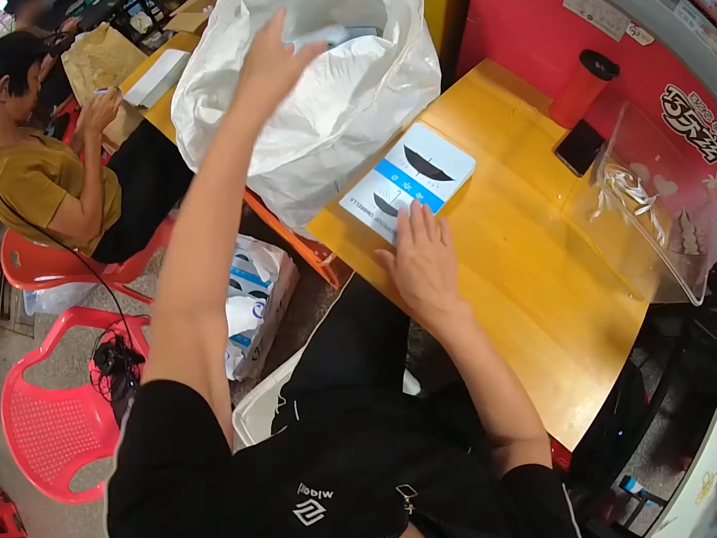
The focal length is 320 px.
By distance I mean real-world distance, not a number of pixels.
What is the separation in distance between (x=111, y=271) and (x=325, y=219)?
2.499ft

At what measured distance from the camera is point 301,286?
104.3 cm

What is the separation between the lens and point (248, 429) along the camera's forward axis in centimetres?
60.3

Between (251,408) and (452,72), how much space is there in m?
0.96

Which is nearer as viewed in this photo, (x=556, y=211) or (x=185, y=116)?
(x=185, y=116)

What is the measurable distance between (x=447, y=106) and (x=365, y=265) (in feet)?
1.17

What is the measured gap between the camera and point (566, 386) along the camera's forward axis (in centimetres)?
42.1

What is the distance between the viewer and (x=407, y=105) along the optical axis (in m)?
0.51

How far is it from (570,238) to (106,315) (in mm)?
1077

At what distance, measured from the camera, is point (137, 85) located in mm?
625

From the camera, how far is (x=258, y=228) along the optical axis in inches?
43.54

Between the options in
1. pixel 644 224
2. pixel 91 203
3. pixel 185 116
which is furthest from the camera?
pixel 91 203

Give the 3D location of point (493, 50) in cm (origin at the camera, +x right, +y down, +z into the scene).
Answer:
(30.6, -50.0, 54.9)

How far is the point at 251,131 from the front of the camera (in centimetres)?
25.7

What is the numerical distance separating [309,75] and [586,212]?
52.1cm

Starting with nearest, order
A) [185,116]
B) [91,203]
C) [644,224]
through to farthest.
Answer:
1. [185,116]
2. [644,224]
3. [91,203]

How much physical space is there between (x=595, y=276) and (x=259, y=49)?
59.5 cm

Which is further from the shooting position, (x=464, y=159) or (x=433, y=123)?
(x=433, y=123)

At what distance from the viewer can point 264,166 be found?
0.40 meters

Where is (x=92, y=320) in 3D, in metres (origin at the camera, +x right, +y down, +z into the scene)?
(-0.709, 0.133, 0.614)

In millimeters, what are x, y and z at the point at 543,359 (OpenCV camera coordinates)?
(303, 146, 439)

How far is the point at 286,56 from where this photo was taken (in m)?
0.26
